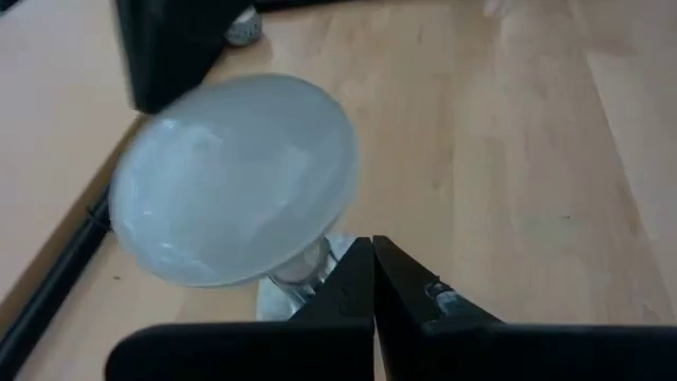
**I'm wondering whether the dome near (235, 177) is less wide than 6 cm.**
nope

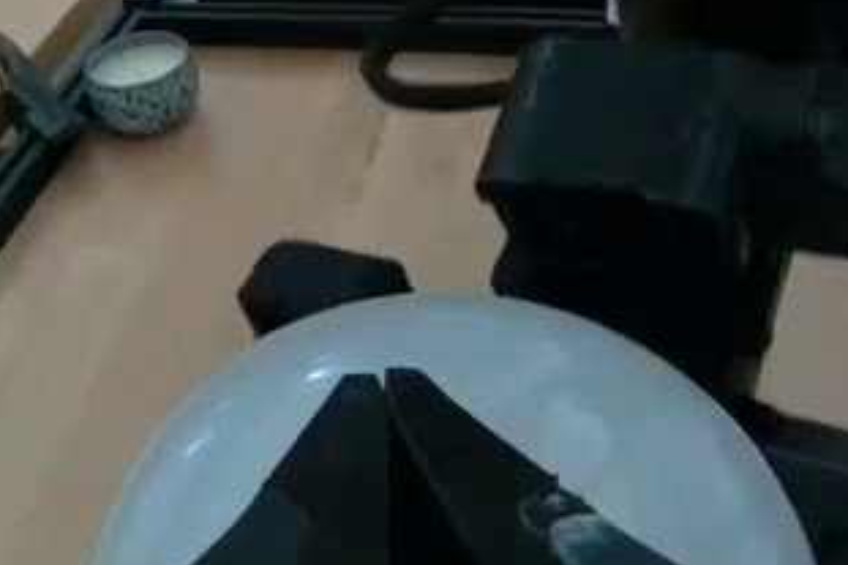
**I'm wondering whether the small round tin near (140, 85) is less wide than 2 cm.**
nope

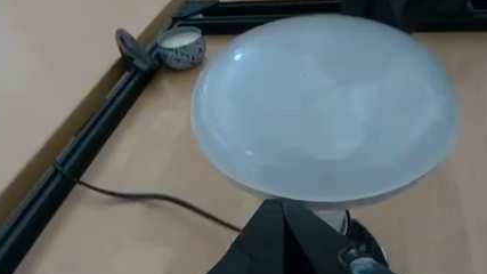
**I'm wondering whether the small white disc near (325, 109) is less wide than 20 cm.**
yep

